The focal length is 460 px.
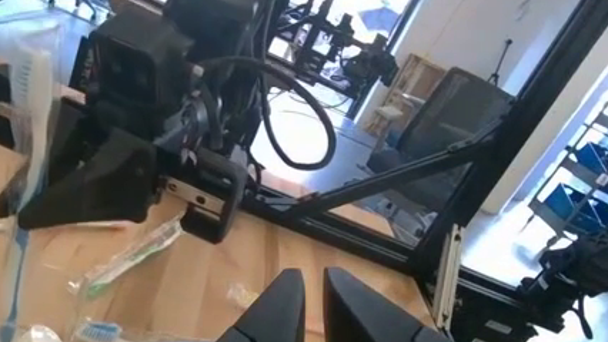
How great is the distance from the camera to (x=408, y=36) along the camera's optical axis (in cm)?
438.2

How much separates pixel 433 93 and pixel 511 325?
228.2 centimetres

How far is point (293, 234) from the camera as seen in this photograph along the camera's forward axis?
66.8cm

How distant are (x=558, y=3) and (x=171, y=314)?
15.127 ft

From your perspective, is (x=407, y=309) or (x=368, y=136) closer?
(x=407, y=309)

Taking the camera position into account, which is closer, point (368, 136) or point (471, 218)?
point (471, 218)

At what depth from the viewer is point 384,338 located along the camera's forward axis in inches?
2.75

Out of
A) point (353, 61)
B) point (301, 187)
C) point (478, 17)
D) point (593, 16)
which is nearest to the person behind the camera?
point (593, 16)

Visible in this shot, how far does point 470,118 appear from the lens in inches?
113.92

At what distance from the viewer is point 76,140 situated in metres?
0.27

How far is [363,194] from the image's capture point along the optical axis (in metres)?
0.66

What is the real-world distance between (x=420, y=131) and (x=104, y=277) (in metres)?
2.60

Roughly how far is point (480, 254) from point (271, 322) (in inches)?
146.45

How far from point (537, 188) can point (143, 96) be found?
4.95 m

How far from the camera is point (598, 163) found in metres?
4.24

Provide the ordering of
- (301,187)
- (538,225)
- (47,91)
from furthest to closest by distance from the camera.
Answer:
(538,225) > (301,187) > (47,91)

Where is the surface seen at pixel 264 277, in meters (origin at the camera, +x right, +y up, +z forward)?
(-0.047, -0.126, 0.538)

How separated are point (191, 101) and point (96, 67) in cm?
6.4

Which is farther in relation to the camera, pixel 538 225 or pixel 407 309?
pixel 538 225

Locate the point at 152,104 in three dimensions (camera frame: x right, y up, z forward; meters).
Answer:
(-0.094, 0.041, 0.283)

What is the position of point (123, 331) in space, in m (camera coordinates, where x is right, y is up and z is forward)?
(-0.151, -0.134, 0.370)

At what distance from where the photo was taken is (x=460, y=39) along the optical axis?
431.7 centimetres

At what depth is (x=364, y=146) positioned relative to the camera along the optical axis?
409.2 centimetres
